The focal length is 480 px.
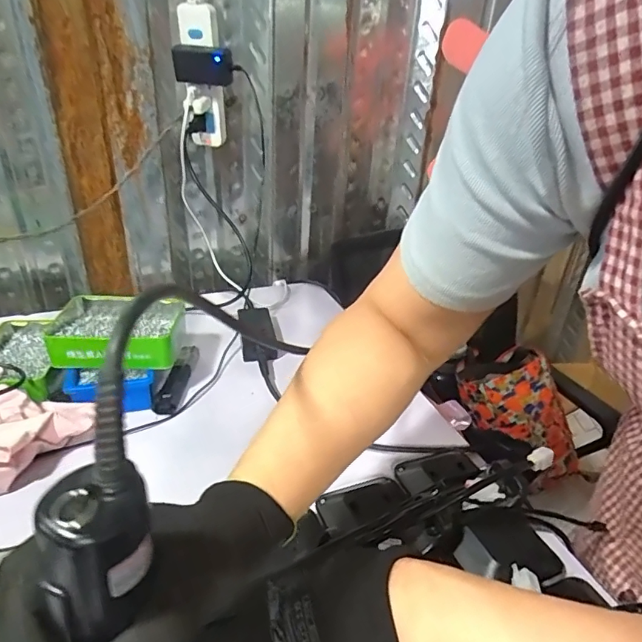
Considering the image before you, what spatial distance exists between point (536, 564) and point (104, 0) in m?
0.89

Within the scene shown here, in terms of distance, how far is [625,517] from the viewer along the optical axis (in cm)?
50.7

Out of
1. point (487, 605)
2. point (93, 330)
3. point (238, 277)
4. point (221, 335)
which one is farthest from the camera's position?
point (238, 277)

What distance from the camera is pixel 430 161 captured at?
3.384 ft

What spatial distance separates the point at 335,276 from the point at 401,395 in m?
0.57

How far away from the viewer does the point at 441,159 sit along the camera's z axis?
0.30m

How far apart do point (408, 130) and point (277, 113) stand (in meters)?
0.30

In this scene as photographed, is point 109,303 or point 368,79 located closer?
point 109,303

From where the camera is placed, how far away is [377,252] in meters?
0.91

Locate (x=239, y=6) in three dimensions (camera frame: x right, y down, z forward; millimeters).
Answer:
(-133, -518, 788)

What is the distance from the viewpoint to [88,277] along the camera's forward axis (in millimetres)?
861

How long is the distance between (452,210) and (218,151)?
2.274 feet

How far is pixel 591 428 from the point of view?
147.5cm

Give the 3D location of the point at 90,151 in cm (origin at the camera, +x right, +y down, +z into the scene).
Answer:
(-36.7, -26.9, 76.0)

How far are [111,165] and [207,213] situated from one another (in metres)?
0.21

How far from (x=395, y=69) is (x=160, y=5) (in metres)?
0.46

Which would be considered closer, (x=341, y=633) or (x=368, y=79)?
(x=341, y=633)

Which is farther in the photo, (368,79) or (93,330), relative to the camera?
(368,79)

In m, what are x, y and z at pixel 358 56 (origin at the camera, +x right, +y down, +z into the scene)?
(0.069, -0.488, 0.883)

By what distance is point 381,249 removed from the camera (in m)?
0.91

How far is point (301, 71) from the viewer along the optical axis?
0.83 meters

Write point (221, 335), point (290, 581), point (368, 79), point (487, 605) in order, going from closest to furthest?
1. point (487, 605)
2. point (290, 581)
3. point (221, 335)
4. point (368, 79)

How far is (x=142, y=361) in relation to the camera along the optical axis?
58.7 centimetres
